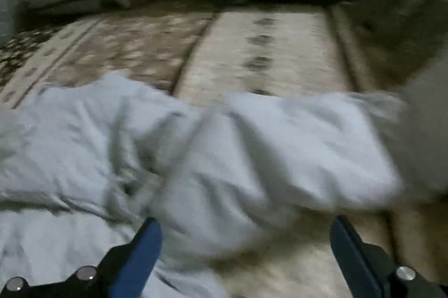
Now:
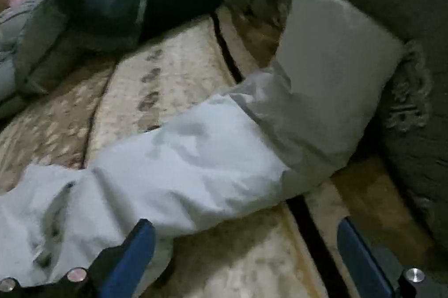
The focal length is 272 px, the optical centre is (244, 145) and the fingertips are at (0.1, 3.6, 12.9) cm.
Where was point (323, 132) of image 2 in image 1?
[432, 169]
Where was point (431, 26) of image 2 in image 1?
out of view
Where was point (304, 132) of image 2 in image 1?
[418, 163]
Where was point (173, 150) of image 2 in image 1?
[312, 128]
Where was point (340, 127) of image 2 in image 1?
[446, 172]
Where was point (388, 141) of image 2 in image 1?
out of view
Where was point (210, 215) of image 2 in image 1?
[342, 199]
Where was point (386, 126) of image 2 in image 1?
out of view
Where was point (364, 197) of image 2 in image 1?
[440, 231]
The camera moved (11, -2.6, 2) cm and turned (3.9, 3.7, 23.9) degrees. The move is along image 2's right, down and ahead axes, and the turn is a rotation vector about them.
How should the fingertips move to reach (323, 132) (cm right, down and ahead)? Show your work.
Same point in image 1: (432, 169)
Lens distortion: too large to triangulate
Depth by eye ~ 23.0 cm
Right of the camera ~ 6.9 cm
Down from the camera ~ -1.2 cm
From the fingertips = (right, down, depth) - fingertips = (6.9, -1.2, 23.0) - (0.1, 3.6, 12.9) = (6.8, -4.8, 10.1) cm
If I closed now, would that point be between the fingertips? no
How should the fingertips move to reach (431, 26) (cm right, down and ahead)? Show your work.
Same point in image 1: out of view, so can't triangulate
Depth by eye ~ 13.8 cm
Right of the camera ~ 12.6 cm
Down from the camera ~ -8.0 cm
From the fingertips = (right, down, depth) - fingertips = (12.6, -8.0, 13.8) - (0.1, 3.6, 12.9) = (12.5, -11.6, 0.9) cm
If I closed now, would that point be between the fingertips? no
